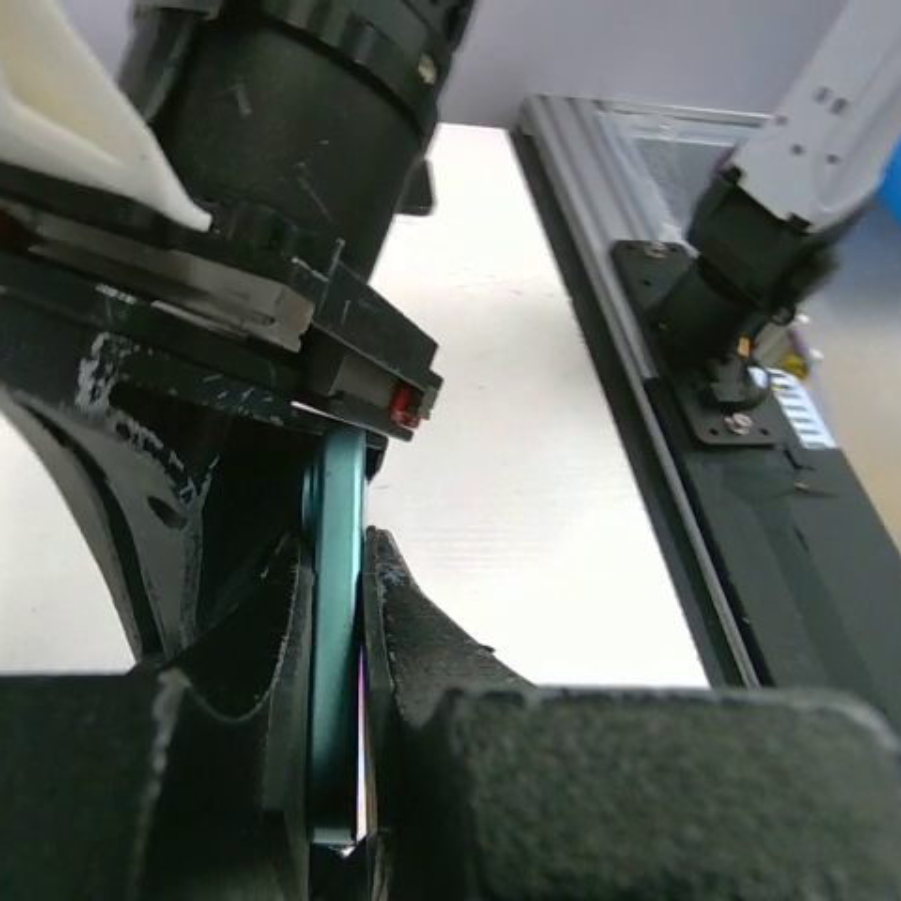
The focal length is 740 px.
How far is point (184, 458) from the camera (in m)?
0.122
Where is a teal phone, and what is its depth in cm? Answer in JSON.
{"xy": [336, 657], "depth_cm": 11.3}
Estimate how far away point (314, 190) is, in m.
0.126
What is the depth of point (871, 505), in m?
0.494
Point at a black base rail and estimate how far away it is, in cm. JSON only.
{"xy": [794, 488], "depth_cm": 49.2}
